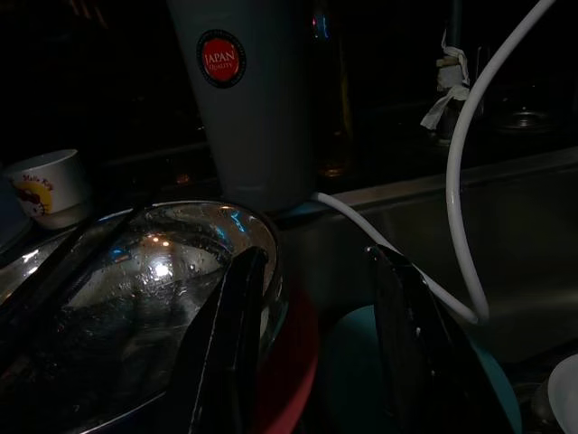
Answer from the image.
### Could you estimate how far the point at (253, 212) is from the camera (cm)? Round it.
20 centimetres, roughly.

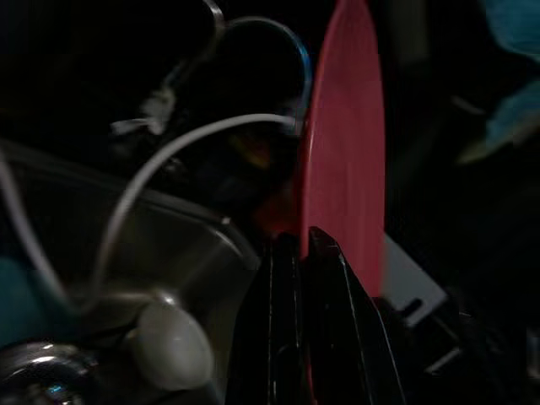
### Could you estimate how far the point at (170, 276) is from the camera (cm)? Round it.
64 centimetres, roughly.

